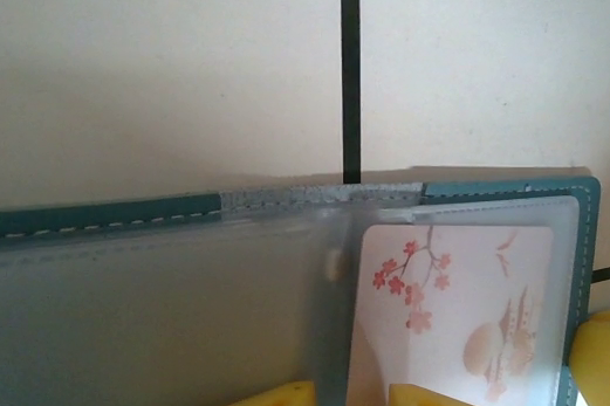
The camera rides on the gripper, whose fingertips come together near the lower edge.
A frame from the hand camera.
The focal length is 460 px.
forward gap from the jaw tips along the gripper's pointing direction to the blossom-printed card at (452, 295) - 2 cm
